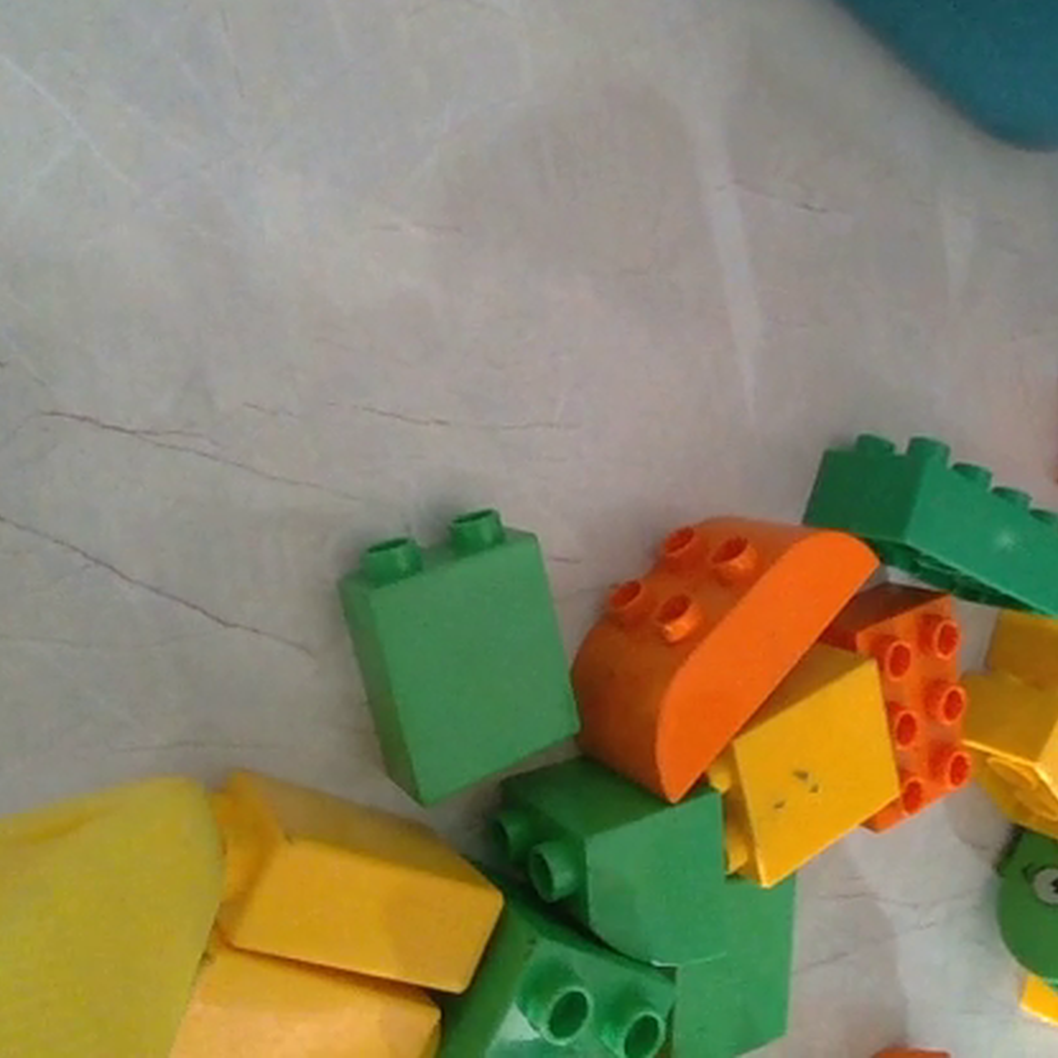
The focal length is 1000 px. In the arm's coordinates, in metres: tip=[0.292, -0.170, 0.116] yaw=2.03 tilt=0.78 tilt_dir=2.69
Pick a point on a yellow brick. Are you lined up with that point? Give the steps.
Yellow brick: pixel (342, 885)
Where the gripper would land if it went straight down: (332, 657)
Offset right in the image ≈ -0.008 m
Offset up in the image ≈ -0.026 m
Image right, in the arm's axes = (cos(yaw), sin(yaw)) = (cos(2.03), sin(2.03)) = (-0.443, 0.896)
Image up, in the arm's axes = (-sin(yaw), cos(yaw)) = (-0.896, -0.443)
Move = offset right × image right + offset up × image up = -0.008 × (-0.443, 0.896) + (-0.026) × (-0.896, -0.443) = (0.027, 0.004) m
New position = tip + move = (0.292, -0.170) + (0.027, 0.004) = (0.319, -0.166) m
Distance to move = √(0.027² + 0.004²) = 0.027 m
Lined up (within 0.02 m)? 0.027 ≥ 0.02, so no
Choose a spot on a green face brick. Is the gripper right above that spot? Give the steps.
Green face brick: pixel (457, 638)
Where the gripper would land if it went straight down: (332, 657)
Offset right in the image ≈ 0.016 m
Offset up in the image ≈ 0.003 m
Image right, in the arm's axes = (cos(yaw), sin(yaw)) = (cos(2.03), sin(2.03)) = (-0.443, 0.896)
Image up, in the arm's axes = (-sin(yaw), cos(yaw)) = (-0.896, -0.443)
Move = offset right × image right + offset up × image up = 0.016 × (-0.443, 0.896) + 0.003 × (-0.896, -0.443) = (-0.010, 0.013) m
New position = tip + move = (0.292, -0.170) + (-0.010, 0.013) = (0.282, -0.157) m
Distance to move = √((-0.010)² + 0.013²) = 0.016 m
Lined up (within 0.02 m)? 0.016 < 0.02, so yes
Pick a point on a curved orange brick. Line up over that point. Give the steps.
Curved orange brick: pixel (699, 638)
Where the gripper would land if it went straight down: (332, 657)
Offset right in the image ≈ 0.055 m
Offset up in the image ≈ 0.001 m
Image right, in the arm's axes = (cos(yaw), sin(yaw)) = (cos(2.03), sin(2.03)) = (-0.443, 0.896)
Image up, in the arm's axes = (-sin(yaw), cos(yaw)) = (-0.896, -0.443)
Move = offset right × image right + offset up × image up = 0.055 × (-0.443, 0.896) + 0.001 × (-0.896, -0.443) = (-0.025, 0.049) m
New position = tip + move = (0.292, -0.170) + (-0.025, 0.049) = (0.267, -0.121) m
Distance to move = √((-0.025)² + 0.049²) = 0.055 m
Lined up before the move (within 0.02 m)? 0.055 ≥ 0.02, so no
